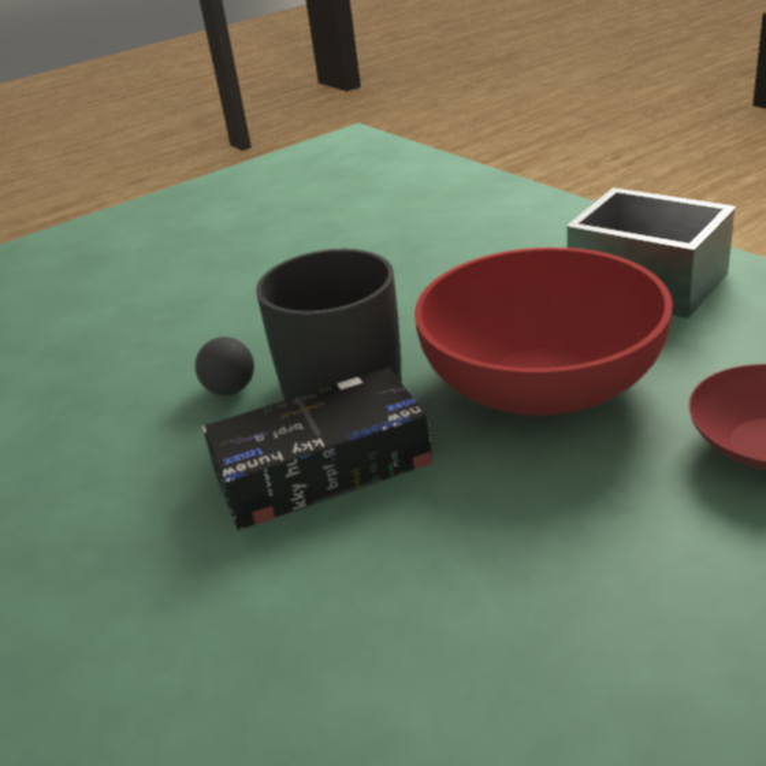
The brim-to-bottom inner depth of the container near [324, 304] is 3 in.
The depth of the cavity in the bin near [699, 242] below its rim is 2 in.
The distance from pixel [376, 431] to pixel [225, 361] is 6 in.
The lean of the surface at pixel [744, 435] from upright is 90 deg.
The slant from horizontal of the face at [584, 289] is 64 deg.
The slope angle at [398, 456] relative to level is 90 deg.
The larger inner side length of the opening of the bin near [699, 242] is 3 in.
